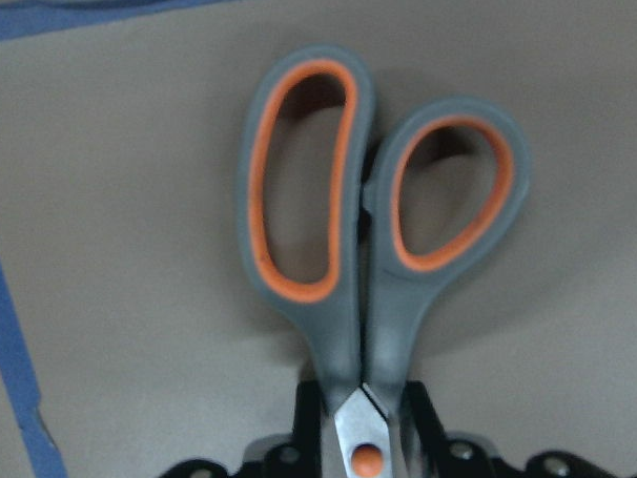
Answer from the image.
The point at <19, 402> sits 14.9 cm from the camera.
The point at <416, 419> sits 13.3 cm from the camera.
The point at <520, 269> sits 14.8 cm from the camera.
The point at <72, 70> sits 13.2 cm from the camera.
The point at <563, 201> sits 14.5 cm from the camera.
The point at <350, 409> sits 14.1 cm from the camera.
